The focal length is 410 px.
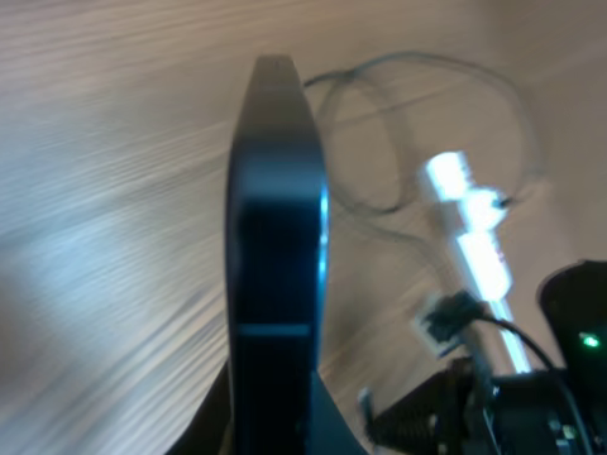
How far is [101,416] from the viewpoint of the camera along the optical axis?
262mm

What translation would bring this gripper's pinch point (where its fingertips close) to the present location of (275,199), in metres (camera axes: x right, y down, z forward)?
(0.004, -0.037, -0.048)

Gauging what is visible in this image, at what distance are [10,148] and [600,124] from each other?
0.89 meters

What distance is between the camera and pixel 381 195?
487 mm

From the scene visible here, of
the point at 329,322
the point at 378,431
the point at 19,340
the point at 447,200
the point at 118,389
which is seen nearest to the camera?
the point at 19,340

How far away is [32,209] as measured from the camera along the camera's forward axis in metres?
0.26

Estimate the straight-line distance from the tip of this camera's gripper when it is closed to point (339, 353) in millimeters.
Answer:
323

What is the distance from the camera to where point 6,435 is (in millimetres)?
228

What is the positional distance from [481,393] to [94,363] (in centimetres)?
26.3

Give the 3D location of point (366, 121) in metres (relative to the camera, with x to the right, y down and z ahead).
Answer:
(0.074, -0.126, 0.495)

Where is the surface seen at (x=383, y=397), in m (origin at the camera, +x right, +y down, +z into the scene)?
(0.082, 0.176, 0.430)

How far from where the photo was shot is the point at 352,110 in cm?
48.3

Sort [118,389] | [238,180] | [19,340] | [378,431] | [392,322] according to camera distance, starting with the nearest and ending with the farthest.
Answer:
[238,180]
[19,340]
[118,389]
[378,431]
[392,322]

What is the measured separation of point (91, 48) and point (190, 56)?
0.275 ft

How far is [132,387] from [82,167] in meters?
0.16

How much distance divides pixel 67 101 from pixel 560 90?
2.700 ft

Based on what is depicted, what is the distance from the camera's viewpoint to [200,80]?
36.0 cm

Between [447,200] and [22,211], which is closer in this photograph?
[22,211]

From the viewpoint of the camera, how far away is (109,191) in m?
0.29

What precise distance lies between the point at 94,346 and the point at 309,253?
0.27 meters

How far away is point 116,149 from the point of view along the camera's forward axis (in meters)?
0.30

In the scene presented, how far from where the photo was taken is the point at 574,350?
24.8cm

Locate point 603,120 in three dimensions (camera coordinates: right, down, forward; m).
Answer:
(0.526, -0.188, 0.755)

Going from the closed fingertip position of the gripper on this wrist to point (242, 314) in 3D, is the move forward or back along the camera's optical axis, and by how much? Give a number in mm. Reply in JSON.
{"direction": "back", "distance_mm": 45}

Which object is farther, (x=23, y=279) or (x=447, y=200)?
(x=447, y=200)

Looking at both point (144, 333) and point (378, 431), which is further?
point (378, 431)

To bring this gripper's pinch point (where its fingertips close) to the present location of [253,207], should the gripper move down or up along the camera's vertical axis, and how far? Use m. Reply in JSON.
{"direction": "up", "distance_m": 0.036}
